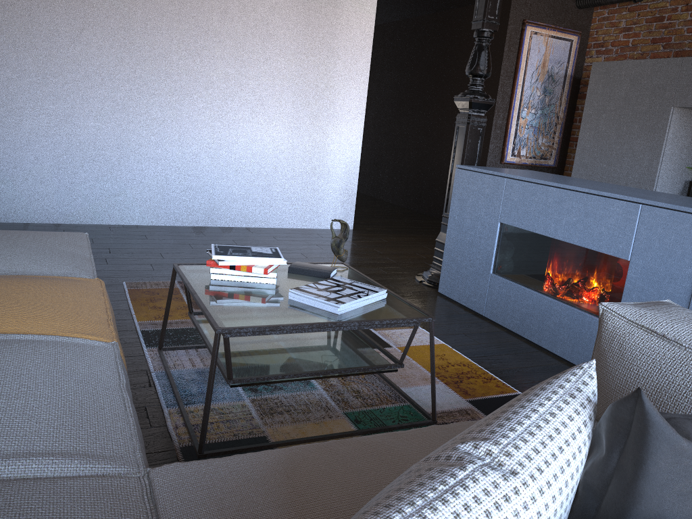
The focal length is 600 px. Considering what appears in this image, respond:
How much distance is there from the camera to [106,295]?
2.10m

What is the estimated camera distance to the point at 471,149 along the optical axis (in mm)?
3961

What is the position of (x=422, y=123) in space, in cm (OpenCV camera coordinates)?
(96, -177, 756)

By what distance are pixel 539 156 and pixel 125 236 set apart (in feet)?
14.6

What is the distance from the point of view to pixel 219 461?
116 cm

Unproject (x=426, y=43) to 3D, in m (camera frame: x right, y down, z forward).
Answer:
(1.00, -2.73, 7.45)

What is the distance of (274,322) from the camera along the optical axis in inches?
73.0

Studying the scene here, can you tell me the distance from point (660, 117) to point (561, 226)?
2.78 m

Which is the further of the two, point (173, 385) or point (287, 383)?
point (287, 383)

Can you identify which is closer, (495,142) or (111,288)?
(111,288)

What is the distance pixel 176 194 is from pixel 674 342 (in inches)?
175

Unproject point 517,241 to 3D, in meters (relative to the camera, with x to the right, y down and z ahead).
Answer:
(0.93, -0.12, 3.25)

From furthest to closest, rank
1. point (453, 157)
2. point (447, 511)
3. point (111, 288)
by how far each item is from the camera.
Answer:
point (453, 157) → point (111, 288) → point (447, 511)

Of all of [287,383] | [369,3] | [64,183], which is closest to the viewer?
[287,383]

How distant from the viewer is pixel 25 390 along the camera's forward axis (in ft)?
4.15

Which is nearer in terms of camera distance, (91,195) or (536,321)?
(536,321)

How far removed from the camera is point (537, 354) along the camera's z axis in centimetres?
300

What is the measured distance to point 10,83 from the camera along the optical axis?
4.44 meters

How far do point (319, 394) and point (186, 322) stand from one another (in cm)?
93

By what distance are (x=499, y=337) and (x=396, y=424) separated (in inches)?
49.3

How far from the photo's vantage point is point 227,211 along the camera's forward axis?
536 centimetres

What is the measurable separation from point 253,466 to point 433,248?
441 centimetres

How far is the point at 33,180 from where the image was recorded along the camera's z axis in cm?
466
